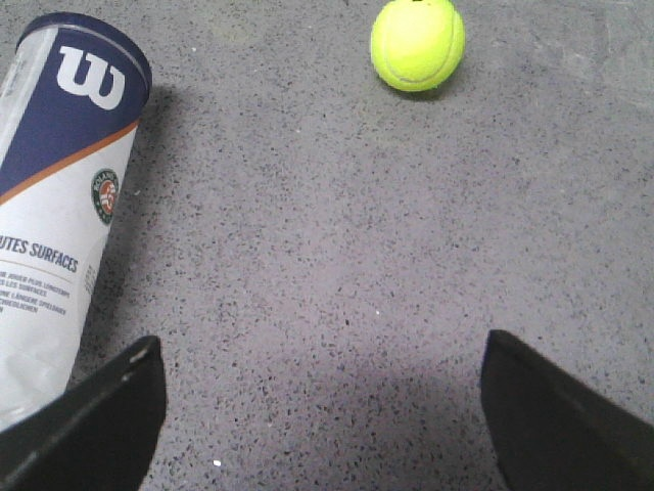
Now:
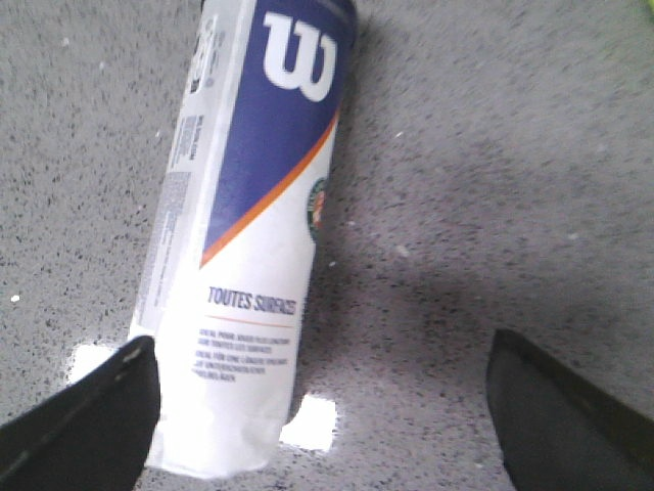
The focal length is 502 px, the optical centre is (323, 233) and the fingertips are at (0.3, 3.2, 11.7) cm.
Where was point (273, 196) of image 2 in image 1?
[56, 168]
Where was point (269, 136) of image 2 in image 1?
[57, 125]
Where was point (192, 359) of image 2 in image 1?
out of view
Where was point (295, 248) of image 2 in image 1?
[78, 214]
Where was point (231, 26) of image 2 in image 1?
[32, 56]
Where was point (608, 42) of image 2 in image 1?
[352, 99]
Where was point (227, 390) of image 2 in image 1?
out of view
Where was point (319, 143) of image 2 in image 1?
[107, 140]
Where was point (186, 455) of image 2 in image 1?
out of view
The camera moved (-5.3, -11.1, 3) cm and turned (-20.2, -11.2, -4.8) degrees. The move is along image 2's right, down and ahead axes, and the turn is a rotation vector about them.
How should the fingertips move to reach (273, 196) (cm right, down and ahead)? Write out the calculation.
Match in image 1: (56, 168)
Lens distortion: small
Without the rotation = (56, 168) rotated by (20.2, 11.2, 4.8) degrees = (163, -35)
Shift in y = -35 - 196 = -231 px
Pixels from centre = -35 - 233 = -268 px
Depth = (focal length * move down - pixels from centre * move ahead) / shift = (502 * (-11.1) - (-268) * 3) / (-231) = (-5572.2 - (-804)) / (-231) = -4768.2 / (-231) = 20.6 cm
Right of the camera = (x - centre x) * depth / focal length = (273 - 323) * 20.6 / 502 = -2.1 cm
Down from the camera = (y - centre y) * depth / focal length = (196 - 233) * 20.6 / 502 = -1.5 cm
From the fingertips = (right, down, depth) - fingertips = (-2.1, -1.5, 20.6) - (0.3, 3.2, 11.7) = (-2.4, -4.7, 8.9) cm
Is that point where the fingertips would close? no
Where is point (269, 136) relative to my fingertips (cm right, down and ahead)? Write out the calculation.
Match in image 1: (57, 125)
Lens distortion: small
Without the rotation = (57, 125) rotated by (20.2, 11.2, 4.8) degrees = (161, -87)
Shift in y = -87 - 136 = -223 px
Pixels from centre = -87 - 233 = -320 px
Depth = (focal length * move down - pixels from centre * move ahead) / shift = (502 * (-11.1) - (-320) * 3) / (-223) = (-5572.2 - (-960)) / (-223) = -4612.2 / (-223) = 20.7 cm
Right of the camera = (x - centre x) * depth / focal length = (269 - 323) * 20.7 / 502 = -2.2 cm
Down from the camera = (y - centre y) * depth / focal length = (136 - 233) * 20.7 / 502 = -4.0 cm
From the fingertips = (right, down, depth) - fingertips = (-2.2, -4.0, 20.7) - (0.3, 3.2, 11.7) = (-2.5, -7.2, 9.0) cm
Is that point where the fingertips would close? no
